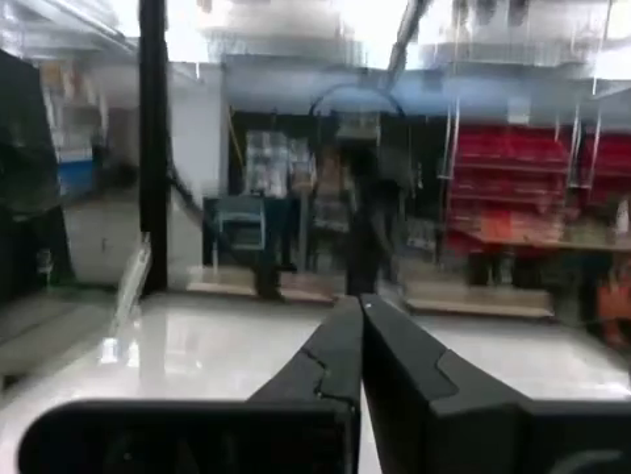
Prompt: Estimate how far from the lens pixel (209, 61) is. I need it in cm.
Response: 506 centimetres

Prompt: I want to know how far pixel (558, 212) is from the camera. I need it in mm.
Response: 3645 millimetres

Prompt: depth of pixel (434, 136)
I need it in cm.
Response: 438 centimetres

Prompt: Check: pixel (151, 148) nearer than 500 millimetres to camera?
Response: Nope

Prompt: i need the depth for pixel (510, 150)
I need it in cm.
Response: 416 centimetres

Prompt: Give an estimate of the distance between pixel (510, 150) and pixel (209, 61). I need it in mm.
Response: 3533 millimetres

